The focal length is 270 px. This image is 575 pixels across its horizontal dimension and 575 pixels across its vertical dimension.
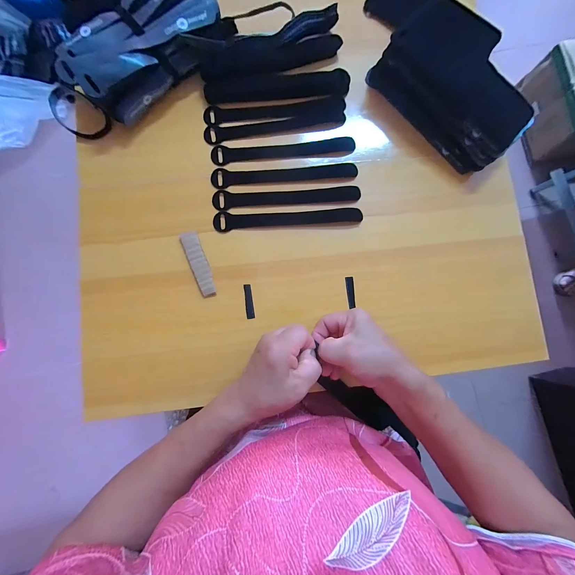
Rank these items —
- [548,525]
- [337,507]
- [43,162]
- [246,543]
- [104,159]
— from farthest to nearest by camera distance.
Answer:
[43,162], [104,159], [548,525], [337,507], [246,543]

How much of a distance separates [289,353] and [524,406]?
3.037 feet

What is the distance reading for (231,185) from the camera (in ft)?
1.18

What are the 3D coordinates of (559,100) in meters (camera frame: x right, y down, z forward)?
(0.863, -0.594, 0.843)

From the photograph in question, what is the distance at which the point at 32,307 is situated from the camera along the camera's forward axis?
88.7 centimetres

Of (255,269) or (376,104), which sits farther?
(376,104)

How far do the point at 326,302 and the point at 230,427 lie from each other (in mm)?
184

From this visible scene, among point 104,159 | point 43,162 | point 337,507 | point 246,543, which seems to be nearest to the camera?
point 246,543

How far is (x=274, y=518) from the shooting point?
0.19 meters

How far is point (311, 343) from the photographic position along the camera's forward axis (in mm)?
290

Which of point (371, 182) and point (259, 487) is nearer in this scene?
point (259, 487)

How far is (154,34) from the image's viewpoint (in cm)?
33.0

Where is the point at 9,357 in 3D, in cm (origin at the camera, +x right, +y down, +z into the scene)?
(-87.3, 21.9, 83.3)

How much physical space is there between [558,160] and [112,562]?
1.41 m

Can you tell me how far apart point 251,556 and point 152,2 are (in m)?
0.56

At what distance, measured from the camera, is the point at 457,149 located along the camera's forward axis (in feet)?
1.19

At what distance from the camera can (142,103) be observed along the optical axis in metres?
0.34

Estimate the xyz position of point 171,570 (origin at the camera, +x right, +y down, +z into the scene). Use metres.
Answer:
(-0.073, 0.177, 0.166)

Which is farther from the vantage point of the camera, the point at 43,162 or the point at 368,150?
the point at 43,162

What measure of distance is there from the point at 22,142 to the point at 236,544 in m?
1.18

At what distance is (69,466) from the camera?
1096mm

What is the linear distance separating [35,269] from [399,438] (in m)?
1.15

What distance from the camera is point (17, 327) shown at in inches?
33.12
